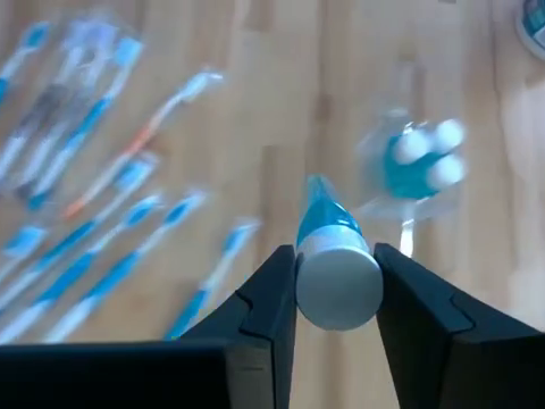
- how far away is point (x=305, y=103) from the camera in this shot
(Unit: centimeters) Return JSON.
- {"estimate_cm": 38.5}
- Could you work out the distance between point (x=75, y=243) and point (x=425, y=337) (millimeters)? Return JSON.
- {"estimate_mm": 335}
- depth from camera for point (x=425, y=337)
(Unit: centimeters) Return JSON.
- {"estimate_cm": 6.8}
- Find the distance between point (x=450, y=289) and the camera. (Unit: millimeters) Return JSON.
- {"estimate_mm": 74}
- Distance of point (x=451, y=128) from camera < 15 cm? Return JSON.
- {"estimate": false}
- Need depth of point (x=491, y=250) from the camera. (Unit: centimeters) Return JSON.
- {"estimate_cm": 37.3}
